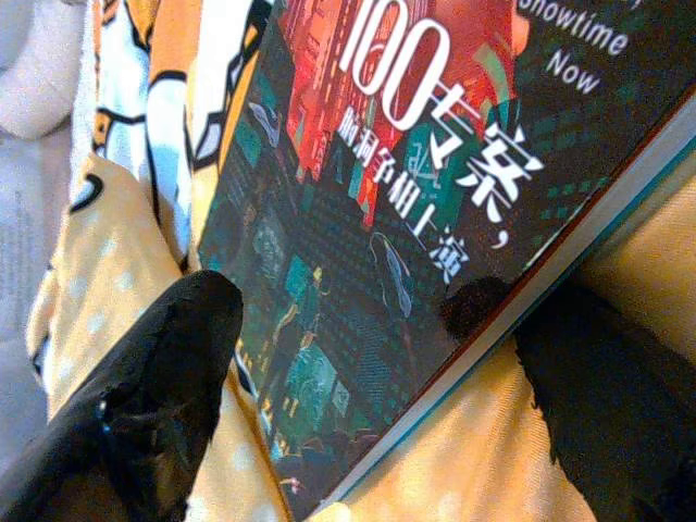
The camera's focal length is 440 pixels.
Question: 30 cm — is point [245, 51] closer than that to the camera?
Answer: yes

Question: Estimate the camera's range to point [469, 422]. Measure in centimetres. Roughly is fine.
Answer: That's 11 cm.

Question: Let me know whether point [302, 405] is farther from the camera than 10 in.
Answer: no

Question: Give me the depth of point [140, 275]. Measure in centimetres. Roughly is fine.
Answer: 27 cm or so.

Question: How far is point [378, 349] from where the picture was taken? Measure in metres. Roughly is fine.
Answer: Estimated at 0.11 m.

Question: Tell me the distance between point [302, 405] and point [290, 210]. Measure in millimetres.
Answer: Just about 67 mm.

